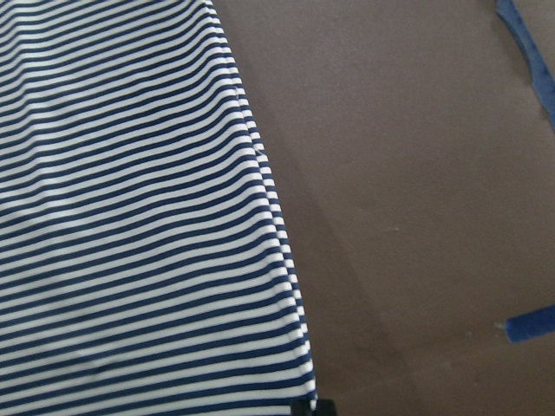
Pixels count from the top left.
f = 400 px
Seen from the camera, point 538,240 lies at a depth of 17.7 cm.
